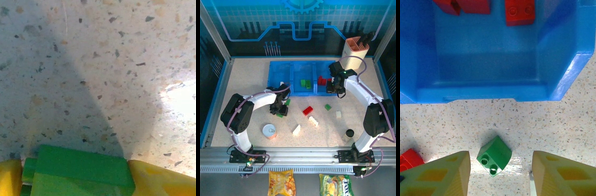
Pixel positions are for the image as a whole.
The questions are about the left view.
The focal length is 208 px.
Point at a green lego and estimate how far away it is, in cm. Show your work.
Location: (79, 194)
Edge pixels: (32, 183), (134, 188)
Apparent size = sqrt((134 - 32)^2 + (188 - 183)^2) = 102 px
True size: about 3.8 cm
Distance = focal length * true size / apparent size = 208 * 3.8 / 102 = 7.7 cm
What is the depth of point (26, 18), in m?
0.066
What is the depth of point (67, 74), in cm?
7.4
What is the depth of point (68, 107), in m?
0.080
